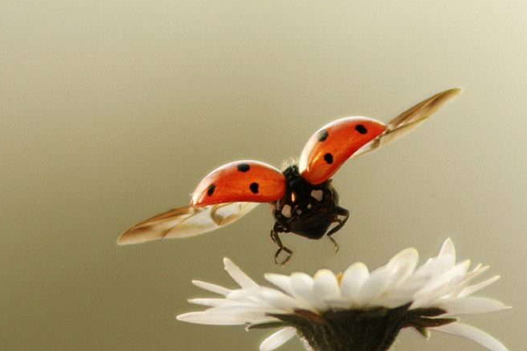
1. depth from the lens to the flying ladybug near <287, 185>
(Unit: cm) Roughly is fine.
6 cm
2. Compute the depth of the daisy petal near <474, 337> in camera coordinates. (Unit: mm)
54 mm
